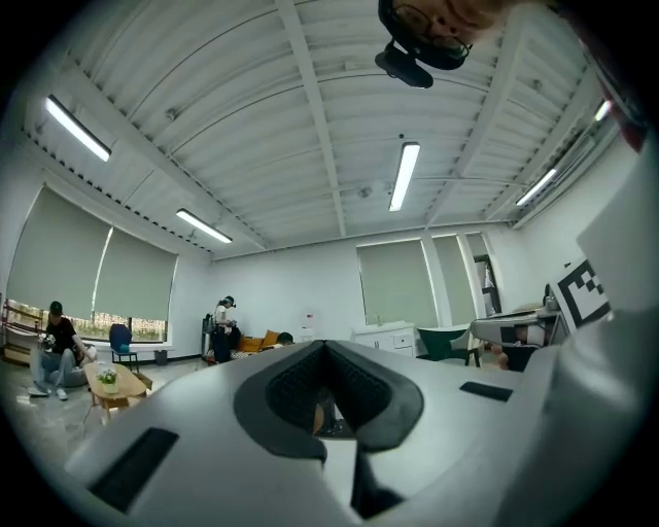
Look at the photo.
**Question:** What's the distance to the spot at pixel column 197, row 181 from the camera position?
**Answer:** Roughly 1.61 metres.

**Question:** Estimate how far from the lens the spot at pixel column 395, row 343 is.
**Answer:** Roughly 2.20 metres.

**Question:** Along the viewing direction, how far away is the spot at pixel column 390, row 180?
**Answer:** Roughly 2.05 metres.

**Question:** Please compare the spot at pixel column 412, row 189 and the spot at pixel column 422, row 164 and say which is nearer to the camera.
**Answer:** The spot at pixel column 422, row 164.

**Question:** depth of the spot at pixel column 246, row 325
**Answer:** Roughly 3.20 metres.

